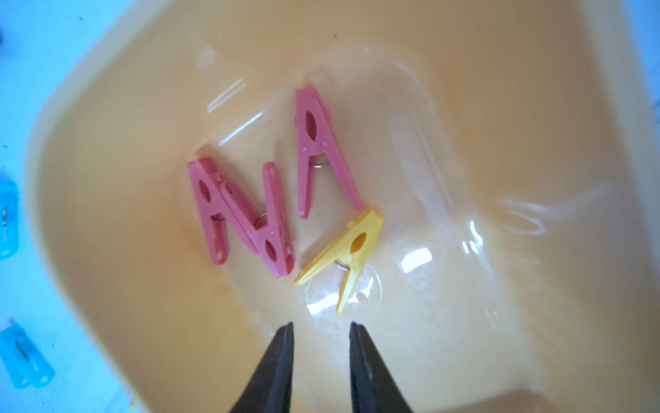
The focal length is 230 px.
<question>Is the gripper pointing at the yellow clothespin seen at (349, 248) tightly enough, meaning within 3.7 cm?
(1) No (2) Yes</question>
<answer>2</answer>
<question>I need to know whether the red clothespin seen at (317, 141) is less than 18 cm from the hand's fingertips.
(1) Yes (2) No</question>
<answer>1</answer>
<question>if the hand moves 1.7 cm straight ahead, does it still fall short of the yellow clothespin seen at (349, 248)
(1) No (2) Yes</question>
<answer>2</answer>
